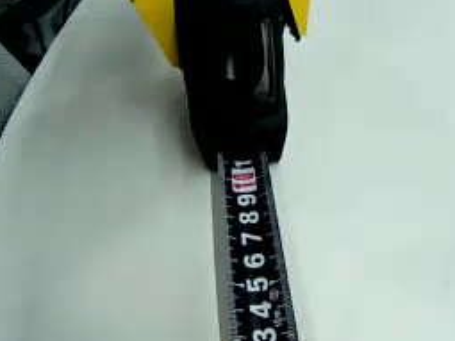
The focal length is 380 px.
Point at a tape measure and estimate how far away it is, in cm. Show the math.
Position in the image: (263, 329)
Endpoints: (226, 295), (288, 285)
Size in pixels = √((288 − 226)² + (295 − 285)²) = 63 px
Real size ≈ 2.3 cm
Distance from the camera = focal length × real size ÷ size in pixels = 380 × 2.3 ÷ 63 = 13.9 cm
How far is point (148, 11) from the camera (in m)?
0.151
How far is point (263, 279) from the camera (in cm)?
14.1
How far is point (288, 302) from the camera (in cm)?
13.5
